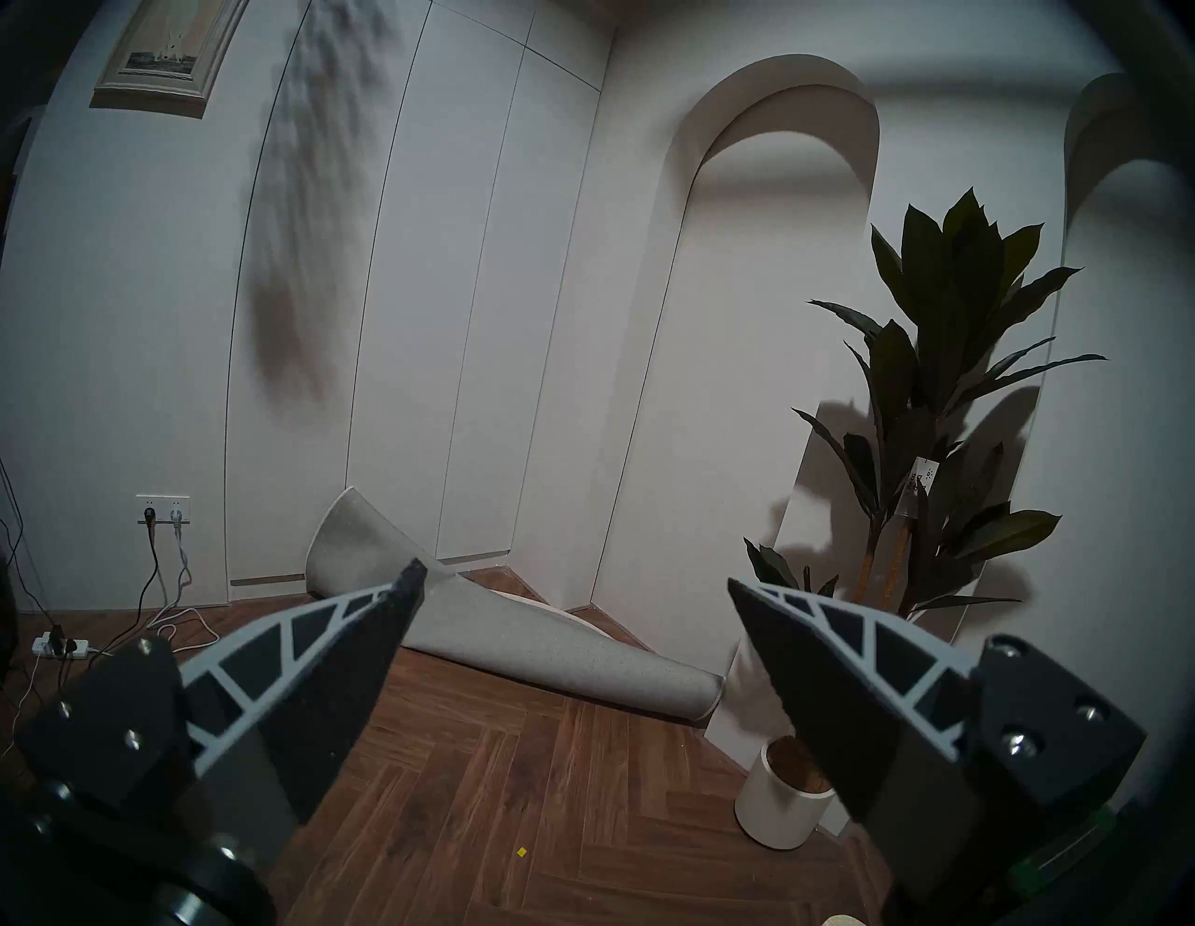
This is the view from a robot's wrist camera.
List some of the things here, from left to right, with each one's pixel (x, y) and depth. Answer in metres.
- white wall outlet: [163, 506]; 1.250 m
- white board: [316, 188]; 1.276 m
- rolled gray rug: [354, 546]; 1.567 m
- white board: [436, 198]; 1.520 m
- white board: [541, 164]; 1.728 m
- white board: [573, 36]; 1.610 m
- white board: [774, 223]; 1.464 m
- white plant pot: [777, 815]; 0.970 m
- green potted plant: [959, 283]; 0.685 m

